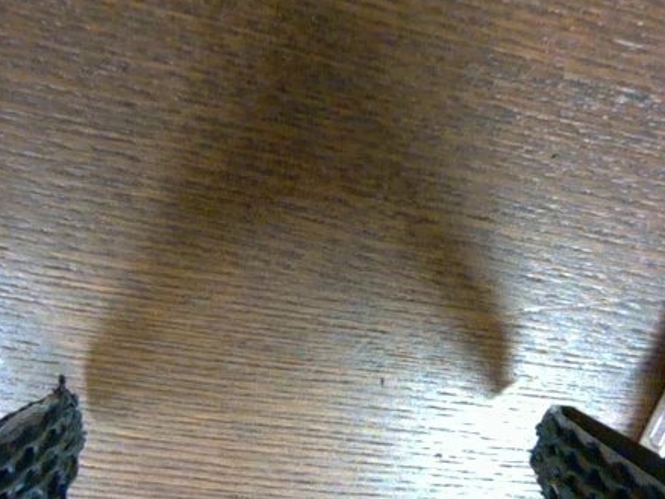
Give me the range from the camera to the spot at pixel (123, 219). about 0.093 m
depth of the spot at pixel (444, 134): about 0.092 m
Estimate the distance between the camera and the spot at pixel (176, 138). about 0.089 m
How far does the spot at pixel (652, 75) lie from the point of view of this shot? about 0.092 m
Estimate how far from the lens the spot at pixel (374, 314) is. about 0.103 m
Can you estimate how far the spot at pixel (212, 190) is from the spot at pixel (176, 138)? about 0.011 m
